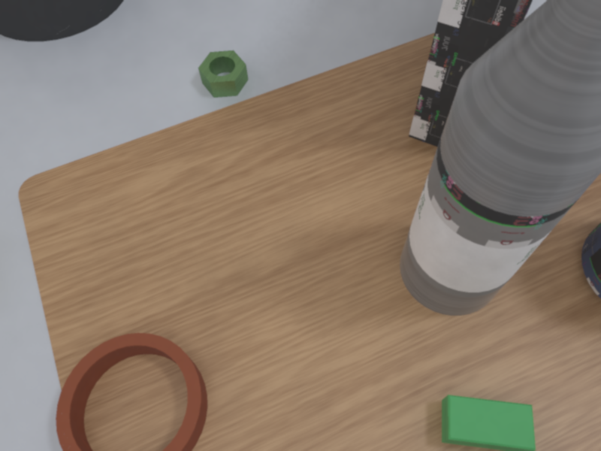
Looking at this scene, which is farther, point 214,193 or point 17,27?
point 17,27

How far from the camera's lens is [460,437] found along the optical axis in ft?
1.064

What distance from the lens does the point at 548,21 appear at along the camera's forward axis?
0.194 m

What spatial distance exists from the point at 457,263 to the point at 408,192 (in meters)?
0.132

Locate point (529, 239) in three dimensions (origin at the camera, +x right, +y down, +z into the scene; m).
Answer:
(0.121, 0.007, 0.276)

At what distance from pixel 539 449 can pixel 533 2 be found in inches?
17.14

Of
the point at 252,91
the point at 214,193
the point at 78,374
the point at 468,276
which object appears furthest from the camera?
the point at 252,91

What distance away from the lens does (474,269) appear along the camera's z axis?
0.311m

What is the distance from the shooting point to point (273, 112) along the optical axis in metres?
0.479

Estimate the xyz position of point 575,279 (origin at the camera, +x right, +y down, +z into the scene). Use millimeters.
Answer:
(208, 41, 395)

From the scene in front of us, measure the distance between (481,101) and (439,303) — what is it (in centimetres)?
18.3

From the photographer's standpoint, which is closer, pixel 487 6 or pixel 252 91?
pixel 487 6

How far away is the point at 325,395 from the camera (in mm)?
360

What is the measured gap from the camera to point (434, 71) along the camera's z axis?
1.273 feet

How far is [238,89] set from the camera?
48.8cm

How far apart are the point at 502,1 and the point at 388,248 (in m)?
0.188

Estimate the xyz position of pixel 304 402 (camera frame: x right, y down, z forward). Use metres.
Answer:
(0.003, 0.121, 0.358)

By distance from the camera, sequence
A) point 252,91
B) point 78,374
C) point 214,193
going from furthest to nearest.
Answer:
1. point 252,91
2. point 214,193
3. point 78,374

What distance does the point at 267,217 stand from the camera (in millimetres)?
427

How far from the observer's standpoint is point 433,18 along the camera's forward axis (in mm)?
534

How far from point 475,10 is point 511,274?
0.169 meters

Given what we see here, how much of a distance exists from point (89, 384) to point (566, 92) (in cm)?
33.5
